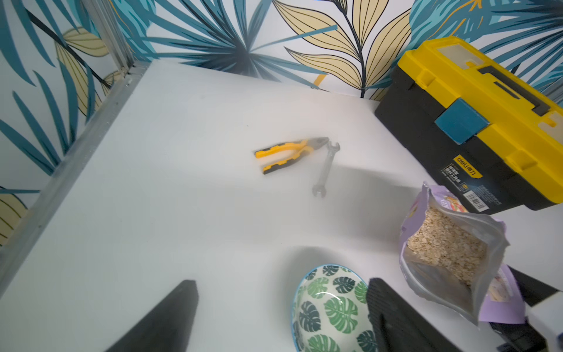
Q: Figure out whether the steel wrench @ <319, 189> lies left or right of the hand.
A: right
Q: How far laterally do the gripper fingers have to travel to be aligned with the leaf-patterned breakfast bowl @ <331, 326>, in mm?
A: right: 71 mm
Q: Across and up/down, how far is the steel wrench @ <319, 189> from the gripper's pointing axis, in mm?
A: right: 77 mm and down: 117 mm
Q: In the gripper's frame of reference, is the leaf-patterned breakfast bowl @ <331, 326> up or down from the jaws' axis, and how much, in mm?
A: down: 220 mm
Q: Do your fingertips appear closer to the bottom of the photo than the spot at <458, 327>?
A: no
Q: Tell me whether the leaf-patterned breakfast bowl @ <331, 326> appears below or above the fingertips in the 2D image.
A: below
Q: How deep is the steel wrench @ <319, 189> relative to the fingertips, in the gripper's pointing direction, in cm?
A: about 27.9 cm
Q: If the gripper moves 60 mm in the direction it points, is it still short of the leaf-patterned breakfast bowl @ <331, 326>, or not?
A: yes
